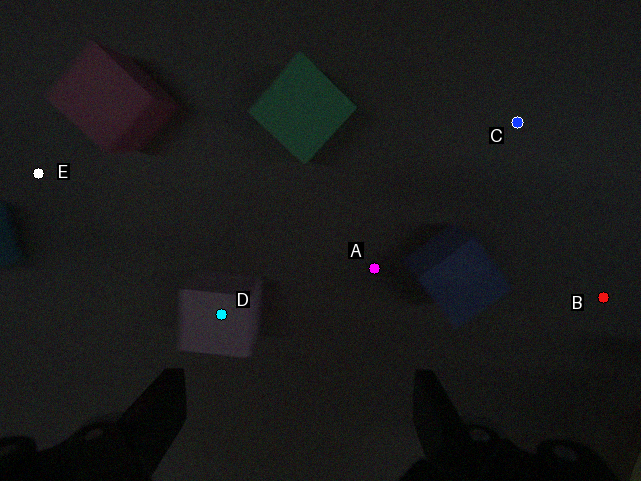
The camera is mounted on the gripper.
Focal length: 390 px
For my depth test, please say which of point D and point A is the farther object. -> Point A.
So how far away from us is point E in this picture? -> 0.369 metres.
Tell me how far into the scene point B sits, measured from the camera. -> 0.406 metres.
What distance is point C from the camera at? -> 0.362 metres.
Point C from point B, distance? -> 0.209 metres.
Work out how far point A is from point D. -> 0.155 metres.
